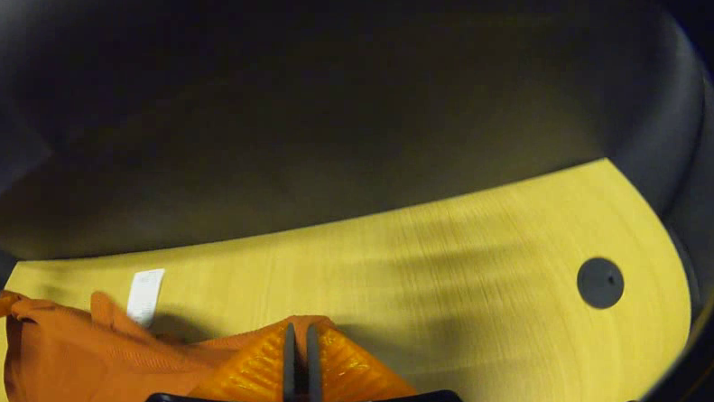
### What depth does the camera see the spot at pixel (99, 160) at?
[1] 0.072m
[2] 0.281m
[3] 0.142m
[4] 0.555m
[3]

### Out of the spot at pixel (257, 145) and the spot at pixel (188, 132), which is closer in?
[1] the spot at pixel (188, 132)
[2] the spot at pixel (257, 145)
[1]

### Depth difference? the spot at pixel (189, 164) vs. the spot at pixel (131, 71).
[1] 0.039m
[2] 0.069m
[2]

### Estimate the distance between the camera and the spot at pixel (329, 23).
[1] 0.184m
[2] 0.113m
[2]

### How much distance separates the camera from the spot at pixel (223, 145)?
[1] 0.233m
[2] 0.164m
[2]

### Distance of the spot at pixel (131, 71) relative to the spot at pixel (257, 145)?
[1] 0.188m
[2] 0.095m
[2]

